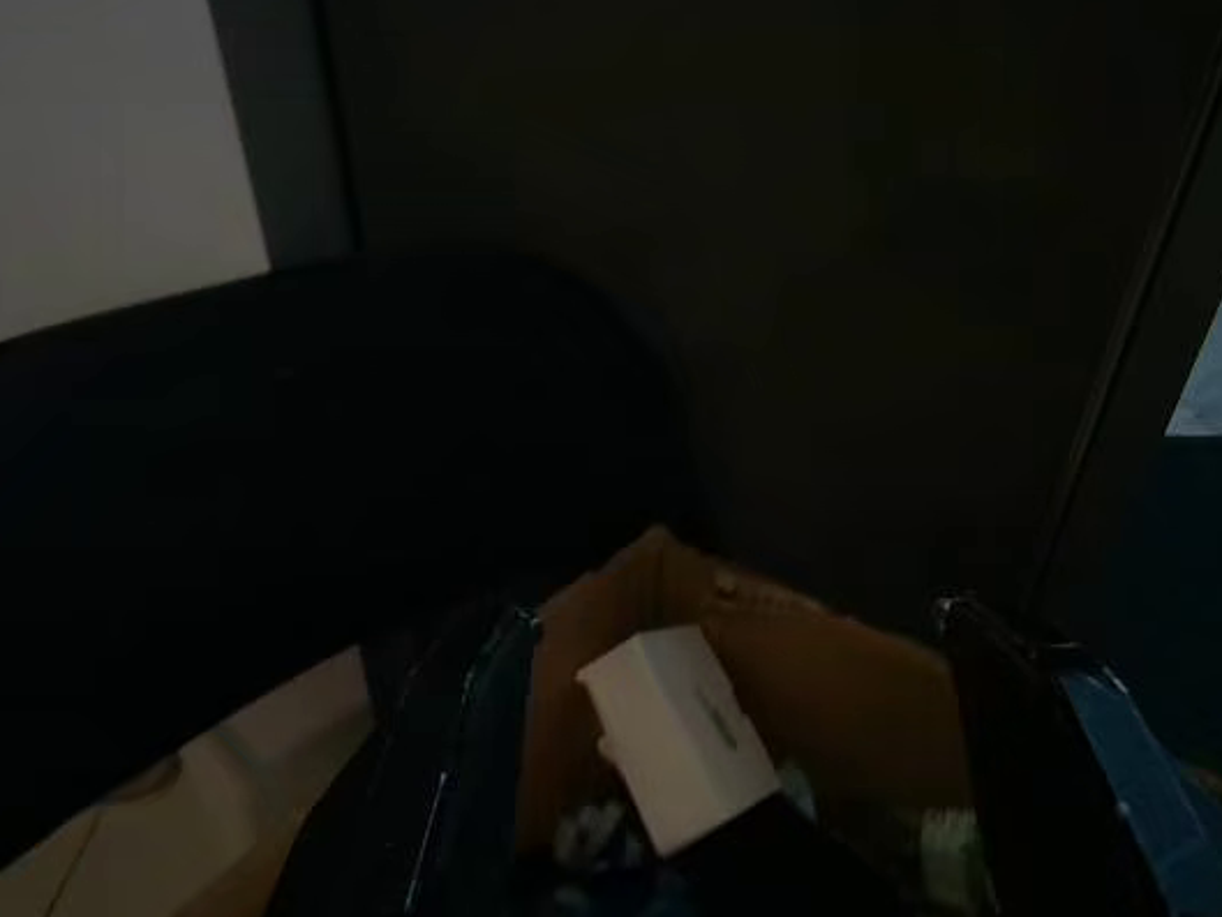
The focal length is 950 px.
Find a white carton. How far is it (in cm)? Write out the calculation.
Position in the image: (682, 737)
Edge pixels: (624, 643), (725, 822)
Span in the image = √((725 - 624)² + (822 - 643)²) = 206 px
Actual span ≈ 10.6 cm
Distance = focal length · actual span / span in the image = 950 · 10.6 / 206 = 48.9 cm
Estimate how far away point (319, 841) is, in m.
0.072
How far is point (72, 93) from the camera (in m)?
0.410
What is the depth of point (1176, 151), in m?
0.562
